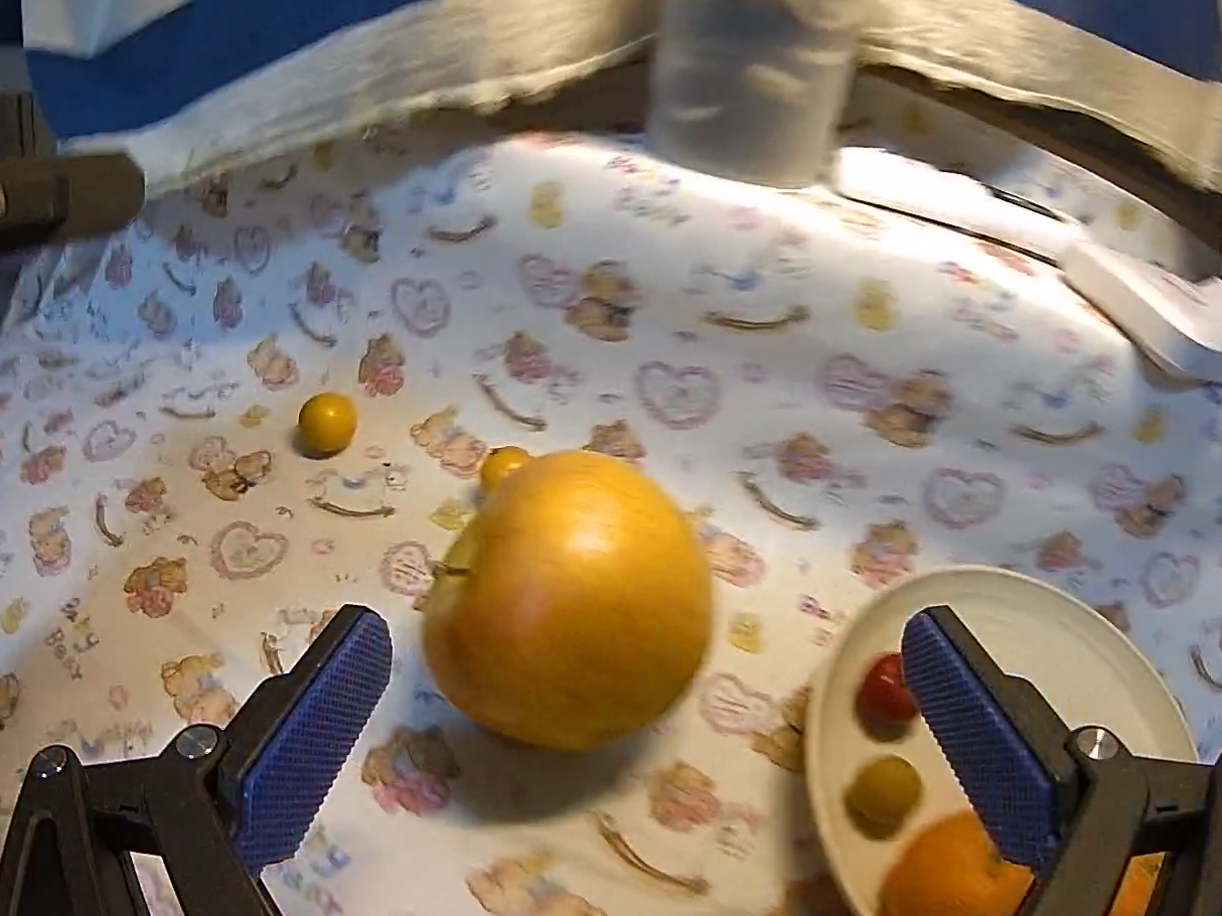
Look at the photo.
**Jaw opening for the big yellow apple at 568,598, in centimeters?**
7.5 centimeters

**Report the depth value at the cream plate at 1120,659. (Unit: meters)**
0.209 meters

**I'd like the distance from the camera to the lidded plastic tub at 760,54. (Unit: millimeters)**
196 millimeters

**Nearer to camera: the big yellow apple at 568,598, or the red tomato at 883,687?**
the big yellow apple

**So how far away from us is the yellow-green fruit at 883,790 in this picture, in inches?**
6.3 inches

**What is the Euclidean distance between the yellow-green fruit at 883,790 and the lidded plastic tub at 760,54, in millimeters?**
256 millimeters

